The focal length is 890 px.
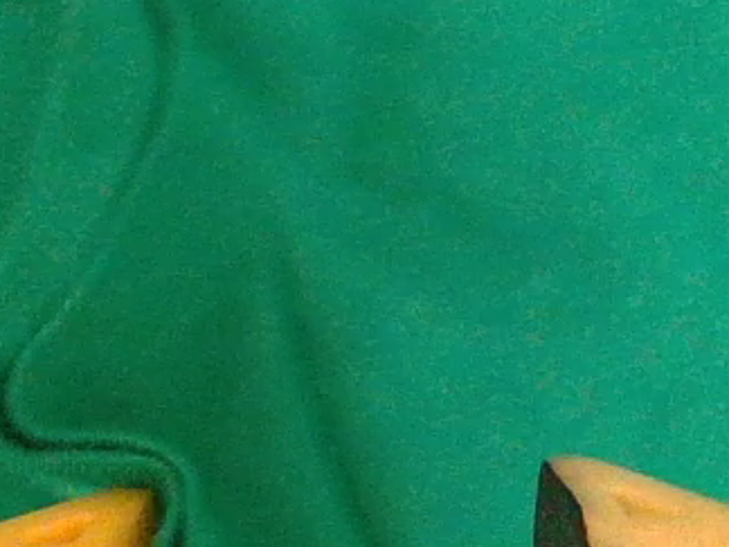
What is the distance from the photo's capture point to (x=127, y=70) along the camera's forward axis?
10.0 centimetres

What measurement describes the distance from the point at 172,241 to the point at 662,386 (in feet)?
0.234

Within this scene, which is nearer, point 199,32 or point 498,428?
point 199,32

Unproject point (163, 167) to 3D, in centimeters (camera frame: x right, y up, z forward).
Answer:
(-2.4, 1.2, 10.3)

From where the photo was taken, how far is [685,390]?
0.422 feet

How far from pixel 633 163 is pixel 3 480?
8.8 centimetres

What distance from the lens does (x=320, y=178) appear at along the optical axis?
10.9 centimetres

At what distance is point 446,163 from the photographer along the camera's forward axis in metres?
0.112

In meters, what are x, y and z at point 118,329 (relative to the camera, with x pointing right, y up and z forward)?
(-0.030, -0.007, 0.106)

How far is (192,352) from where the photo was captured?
0.359ft

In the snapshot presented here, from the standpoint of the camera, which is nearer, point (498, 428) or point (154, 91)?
point (154, 91)

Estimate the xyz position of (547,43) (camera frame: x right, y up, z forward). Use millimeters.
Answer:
(24, 30, 112)

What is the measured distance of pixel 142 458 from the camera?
4.26 inches

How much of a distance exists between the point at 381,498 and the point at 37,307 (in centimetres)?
5.1

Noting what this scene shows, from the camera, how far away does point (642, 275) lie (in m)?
0.123

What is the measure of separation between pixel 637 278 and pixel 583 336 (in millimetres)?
11

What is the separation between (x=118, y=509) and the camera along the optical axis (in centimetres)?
8.3

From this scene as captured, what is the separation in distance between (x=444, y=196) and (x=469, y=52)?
19mm

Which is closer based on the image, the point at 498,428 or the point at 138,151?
the point at 138,151

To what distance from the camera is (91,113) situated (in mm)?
100
